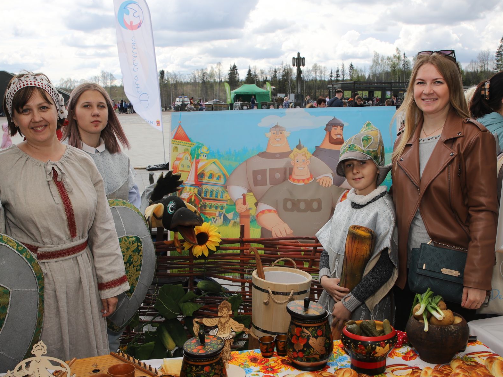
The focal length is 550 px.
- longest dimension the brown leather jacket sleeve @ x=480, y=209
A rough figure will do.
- 0.6 metres.
